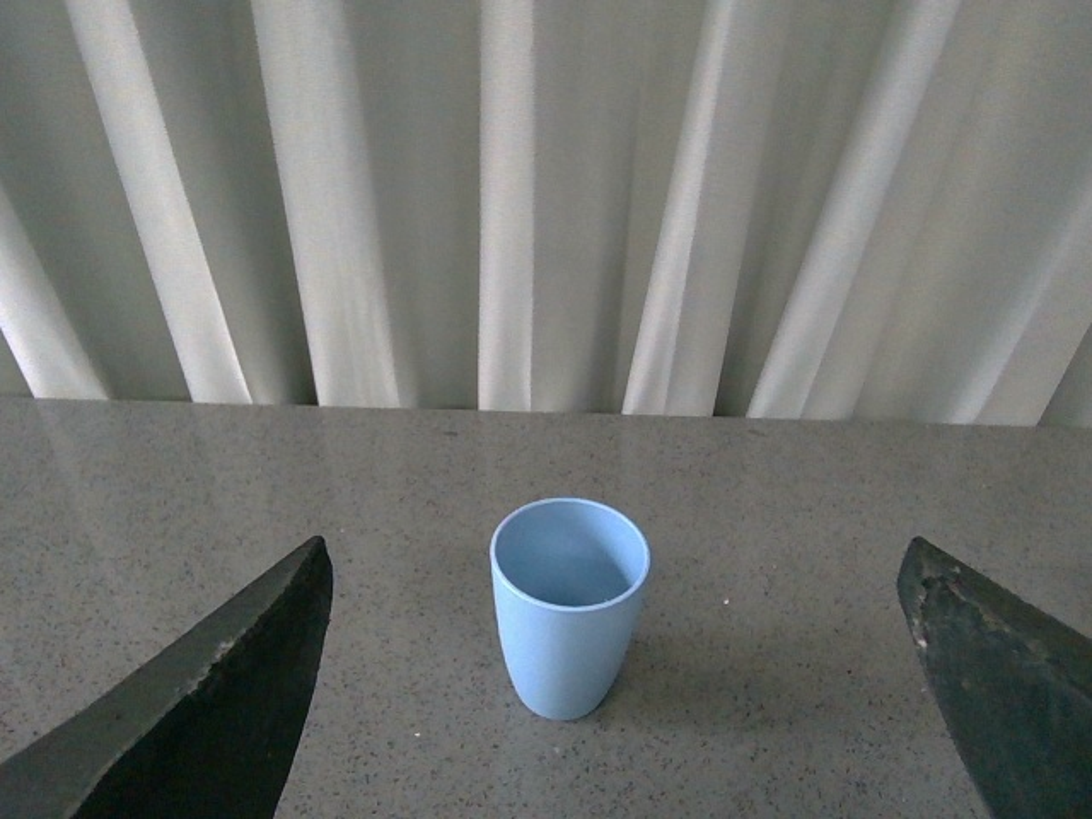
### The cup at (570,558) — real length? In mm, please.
118 mm.

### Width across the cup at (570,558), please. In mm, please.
68 mm.

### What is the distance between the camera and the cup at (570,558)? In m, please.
0.385 m.

